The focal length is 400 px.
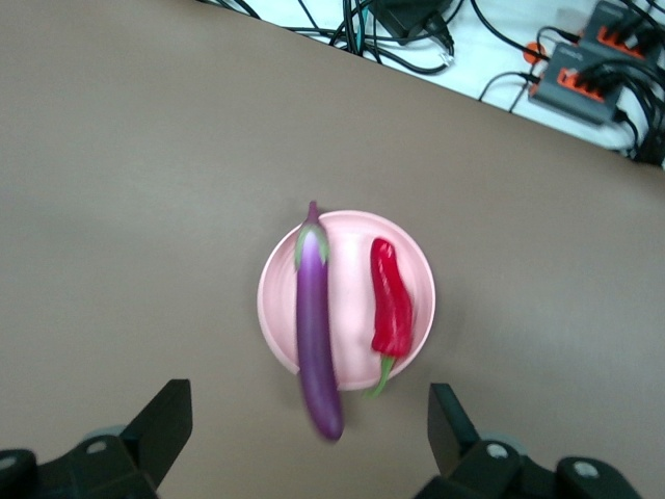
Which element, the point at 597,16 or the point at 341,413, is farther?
the point at 597,16

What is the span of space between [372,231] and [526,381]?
25.6 centimetres

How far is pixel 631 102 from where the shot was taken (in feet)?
1.58

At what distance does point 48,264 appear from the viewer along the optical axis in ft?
1.57

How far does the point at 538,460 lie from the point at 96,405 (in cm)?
53.1

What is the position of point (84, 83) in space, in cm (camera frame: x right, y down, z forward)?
(-30.6, -20.7, 48.6)

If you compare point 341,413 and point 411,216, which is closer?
point 341,413

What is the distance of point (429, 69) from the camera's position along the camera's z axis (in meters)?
0.49

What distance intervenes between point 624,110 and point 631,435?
387 mm

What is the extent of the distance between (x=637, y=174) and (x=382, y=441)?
444mm

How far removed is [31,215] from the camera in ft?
1.58

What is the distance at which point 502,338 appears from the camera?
0.48 metres

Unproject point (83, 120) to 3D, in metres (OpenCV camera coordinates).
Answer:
(-0.306, -0.162, 0.484)

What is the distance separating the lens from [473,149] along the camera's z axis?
48.3cm

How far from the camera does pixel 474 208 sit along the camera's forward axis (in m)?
0.48

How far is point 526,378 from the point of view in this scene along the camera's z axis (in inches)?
18.75
